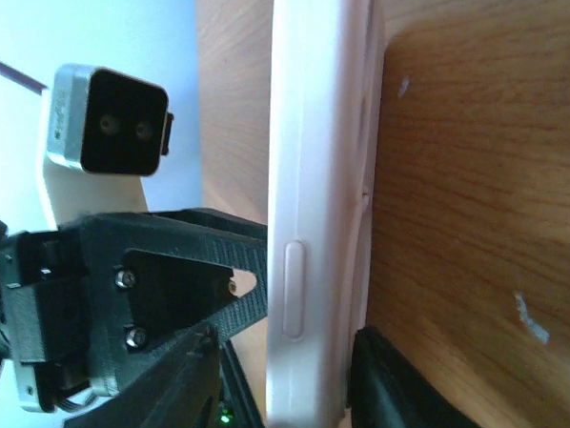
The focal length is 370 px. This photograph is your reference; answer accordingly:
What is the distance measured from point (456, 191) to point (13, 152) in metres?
0.564

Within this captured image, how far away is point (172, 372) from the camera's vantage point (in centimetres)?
6.6

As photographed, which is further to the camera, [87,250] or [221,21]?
[221,21]

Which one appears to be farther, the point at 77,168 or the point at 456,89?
the point at 77,168

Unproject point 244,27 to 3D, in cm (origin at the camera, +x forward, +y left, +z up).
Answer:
(25.6, 2.8, 13.0)

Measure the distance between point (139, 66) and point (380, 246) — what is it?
0.491m

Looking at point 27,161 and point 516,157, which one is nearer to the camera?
point 516,157

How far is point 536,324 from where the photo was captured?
3.05 inches

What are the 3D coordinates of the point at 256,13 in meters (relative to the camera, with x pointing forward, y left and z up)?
(0.229, 0.017, 0.124)

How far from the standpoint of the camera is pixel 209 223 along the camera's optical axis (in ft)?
0.550

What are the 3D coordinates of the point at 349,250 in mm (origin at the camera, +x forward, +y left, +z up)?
(68, -12, -7)

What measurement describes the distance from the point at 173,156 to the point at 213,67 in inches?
8.51

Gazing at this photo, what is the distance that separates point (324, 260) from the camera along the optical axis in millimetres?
64

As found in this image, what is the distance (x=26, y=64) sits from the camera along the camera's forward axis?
0.461 m

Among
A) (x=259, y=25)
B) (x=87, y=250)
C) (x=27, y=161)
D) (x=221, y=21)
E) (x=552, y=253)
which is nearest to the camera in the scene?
(x=552, y=253)

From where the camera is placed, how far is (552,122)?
0.071 metres

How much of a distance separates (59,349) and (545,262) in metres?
0.150

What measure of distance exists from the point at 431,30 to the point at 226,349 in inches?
14.93

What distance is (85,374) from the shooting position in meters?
0.140

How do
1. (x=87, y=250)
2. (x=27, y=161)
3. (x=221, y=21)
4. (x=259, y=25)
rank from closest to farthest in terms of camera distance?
(x=87, y=250), (x=259, y=25), (x=221, y=21), (x=27, y=161)

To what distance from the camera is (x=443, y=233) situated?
100mm

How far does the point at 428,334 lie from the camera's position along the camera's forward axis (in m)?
0.109

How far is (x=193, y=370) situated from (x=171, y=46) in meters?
0.530
